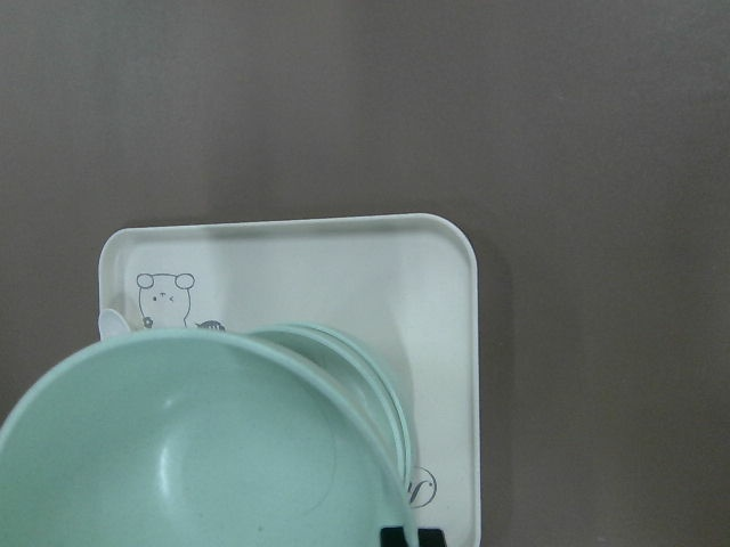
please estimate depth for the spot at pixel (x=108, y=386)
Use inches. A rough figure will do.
7

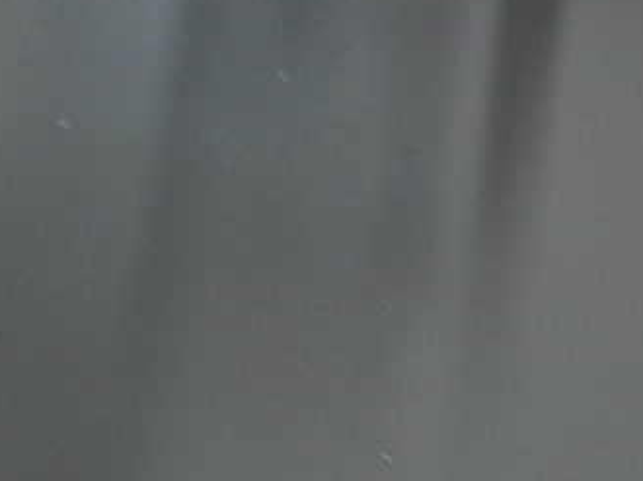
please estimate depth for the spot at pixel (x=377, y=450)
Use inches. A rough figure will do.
13

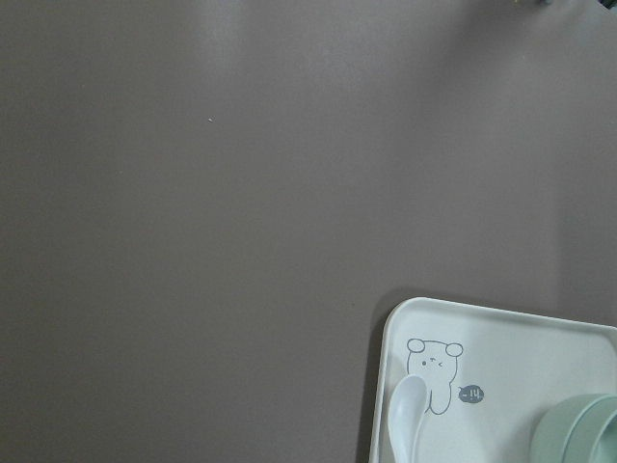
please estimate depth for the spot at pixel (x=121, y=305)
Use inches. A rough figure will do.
12

